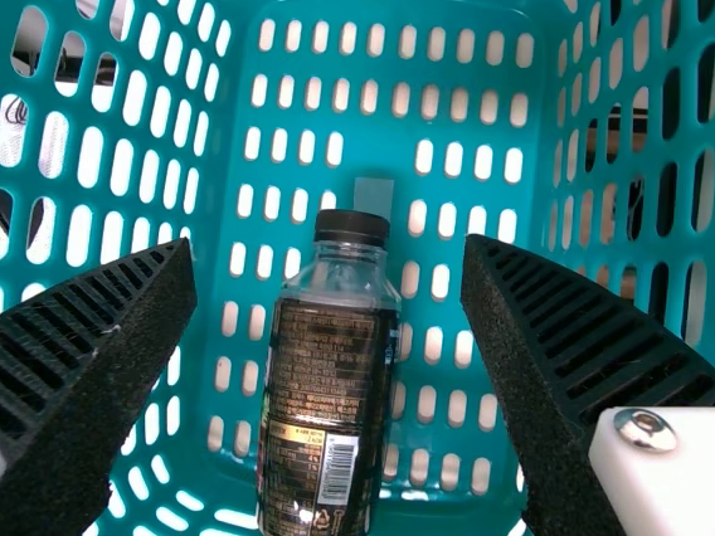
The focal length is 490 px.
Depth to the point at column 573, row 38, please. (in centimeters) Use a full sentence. The range from the camera to the point at column 573, row 38 is 25.8 cm.
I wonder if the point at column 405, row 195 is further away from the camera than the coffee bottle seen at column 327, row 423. Yes.
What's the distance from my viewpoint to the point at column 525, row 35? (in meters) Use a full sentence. The distance between the lens and the point at column 525, row 35 is 0.292 m.
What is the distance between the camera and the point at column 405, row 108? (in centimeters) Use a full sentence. Measured from the camera, the point at column 405, row 108 is 30.1 cm away.
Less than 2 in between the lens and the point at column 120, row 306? No.
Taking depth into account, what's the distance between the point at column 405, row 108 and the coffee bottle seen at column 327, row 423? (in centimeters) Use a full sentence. The coffee bottle seen at column 327, row 423 lies at a distance from the point at column 405, row 108 of about 19.0 cm.
